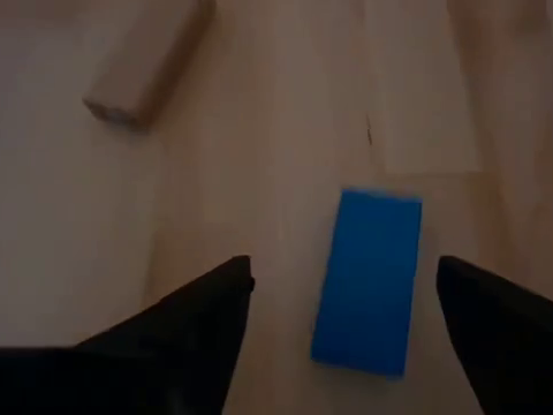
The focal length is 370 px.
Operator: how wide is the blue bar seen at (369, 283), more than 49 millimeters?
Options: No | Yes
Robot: No
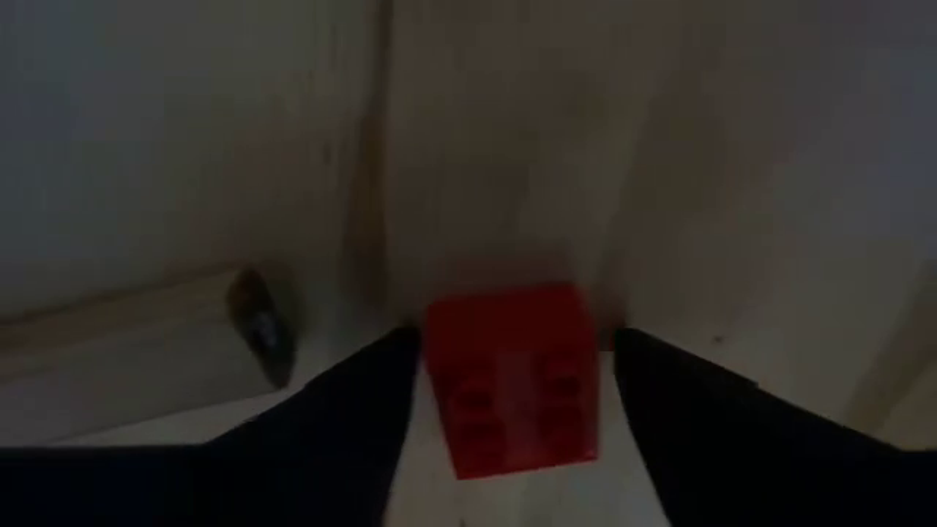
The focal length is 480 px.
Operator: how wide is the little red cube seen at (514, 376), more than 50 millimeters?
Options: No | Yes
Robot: No
